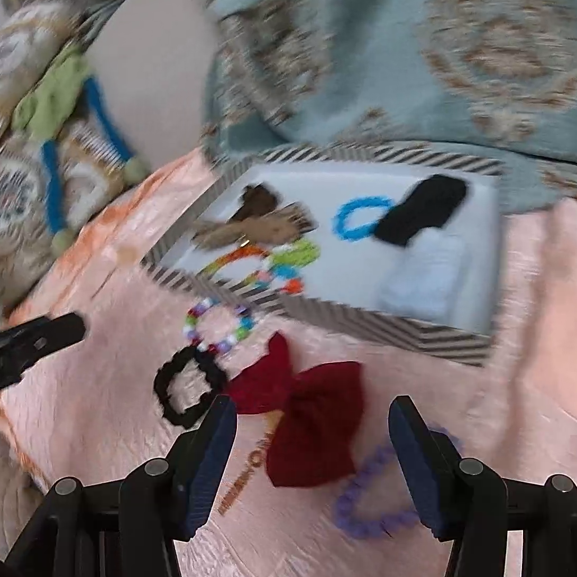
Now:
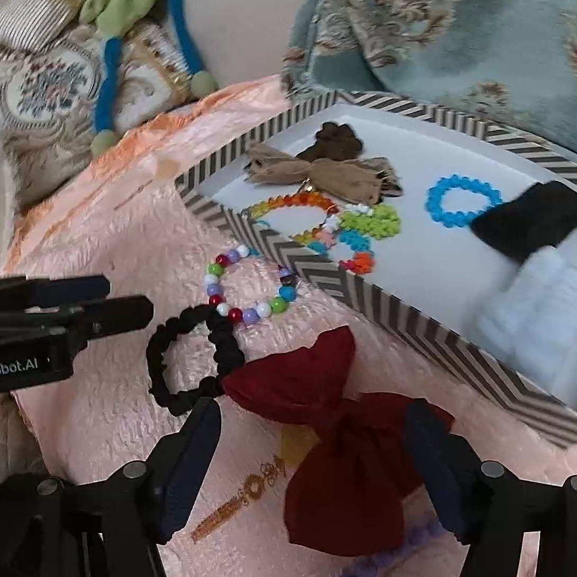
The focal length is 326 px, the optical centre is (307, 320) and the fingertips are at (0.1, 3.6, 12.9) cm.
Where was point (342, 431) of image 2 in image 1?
[295, 402]
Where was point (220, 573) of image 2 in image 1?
[248, 532]
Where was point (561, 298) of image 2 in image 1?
[439, 261]
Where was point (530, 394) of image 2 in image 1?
[428, 330]
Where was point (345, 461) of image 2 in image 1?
[301, 422]
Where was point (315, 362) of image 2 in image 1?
[268, 360]
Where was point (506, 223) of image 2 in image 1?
[398, 222]
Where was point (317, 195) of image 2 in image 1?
[252, 247]
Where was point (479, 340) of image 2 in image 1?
[385, 310]
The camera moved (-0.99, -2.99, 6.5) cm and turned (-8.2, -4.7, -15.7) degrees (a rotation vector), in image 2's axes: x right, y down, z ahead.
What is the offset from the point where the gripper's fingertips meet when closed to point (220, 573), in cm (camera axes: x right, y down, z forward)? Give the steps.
Match in image 1: (248, 532)
Lens distortion: too large to triangulate
Estimated depth ≈ 11.4 cm
Right of the camera ≈ -4.0 cm
Down from the camera ≈ 11.8 cm
From the fingertips = (right, down, depth) - fingertips = (-4.0, 11.8, 11.4) - (0.1, 3.6, 12.9) = (-4.1, 8.2, -1.5) cm
If I closed now, would that point be between the fingertips? no
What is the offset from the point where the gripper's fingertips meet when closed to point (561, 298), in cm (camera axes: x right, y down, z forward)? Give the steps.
Match in image 1: (439, 261)
Lens distortion: too large to triangulate
Estimated depth ≈ 12.5 cm
Right of the camera ≈ 12.6 cm
Down from the camera ≈ -1.1 cm
From the fingertips = (right, down, depth) - fingertips = (12.6, -1.1, 12.5) - (0.1, 3.6, 12.9) = (12.5, -4.7, -0.4) cm
If I closed now, would that point be between the fingertips? no
